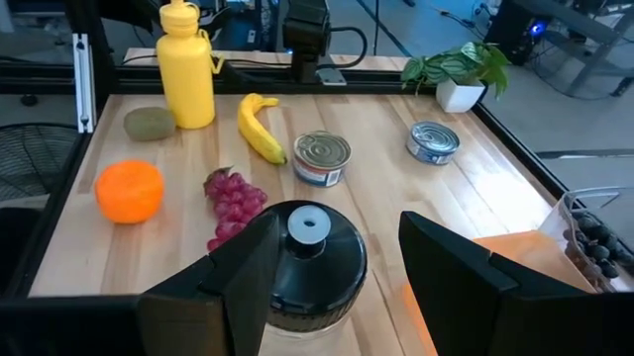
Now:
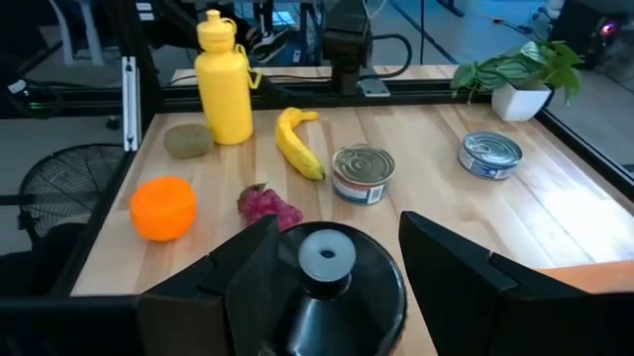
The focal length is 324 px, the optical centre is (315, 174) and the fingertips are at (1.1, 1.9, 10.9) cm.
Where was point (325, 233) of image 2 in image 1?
[307, 208]
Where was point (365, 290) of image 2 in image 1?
[335, 253]
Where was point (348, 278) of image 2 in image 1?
[323, 242]
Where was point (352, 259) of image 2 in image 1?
[327, 228]
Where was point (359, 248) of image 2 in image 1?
[332, 220]
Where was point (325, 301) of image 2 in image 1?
[304, 260]
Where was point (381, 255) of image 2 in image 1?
[348, 227]
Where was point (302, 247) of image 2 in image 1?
[290, 219]
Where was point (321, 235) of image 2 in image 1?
[304, 210]
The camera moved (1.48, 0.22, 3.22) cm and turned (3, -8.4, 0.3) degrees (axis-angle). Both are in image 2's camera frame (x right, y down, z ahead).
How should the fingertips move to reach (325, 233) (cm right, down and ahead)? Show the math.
In image 1: (307, 208)
Lens distortion: small
Without the rotation = (307, 208) rotated by (-3, 8.4, -0.3) degrees = (355, 226)
Disparity in x = 355 - 325 = 30 px
Pixels from centre = 355 - 315 = 40 px
Depth = (focal length · move right - pixels from centre · move ahead) / disparity = (324 · 1.48 - 40 · 3.22) / 30 = (479.52 - 128.8) / 30 = 350.72 / 30 = 11.7 cm
Right of the camera = (x - centre x) · depth / focal length = (325 - 315) · 11.7 / 324 = 0.4 cm
Down from the camera = (y - centre y) · depth / focal length = (233 - 174) · 11.7 / 324 = 2.1 cm
From the fingertips = (right, down, depth) - fingertips = (0.4, 2.1, 11.7) - (1.1, 1.9, 10.9) = (-0.7, 0.2, 0.8) cm
Would the fingertips close on that exact spot? maybe
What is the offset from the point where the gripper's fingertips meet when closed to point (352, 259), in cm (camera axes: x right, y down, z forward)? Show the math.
In image 1: (327, 228)
Lens distortion: small
Without the rotation = (327, 228) rotated by (-3, 8.4, -0.3) degrees = (376, 246)
Disparity in x = 376 - 352 = 24 px
Pixels from centre = 376 - 315 = 61 px
Depth = (focal length · move right - pixels from centre · move ahead) / disparity = (324 · 1.48 - 61 · 3.22) / 24 = (479.52 - 196.42) / 24 = 283.1 / 24 = 11.8 cm
Right of the camera = (x - centre x) · depth / focal length = (352 - 315) · 11.8 / 324 = 1.3 cm
Down from the camera = (y - centre y) · depth / focal length = (259 - 174) · 11.8 / 324 = 3.1 cm
From the fingertips = (right, down, depth) - fingertips = (1.3, 3.1, 11.8) - (1.1, 1.9, 10.9) = (0.2, 1.2, 0.9) cm
Would the fingertips close on that exact spot? maybe
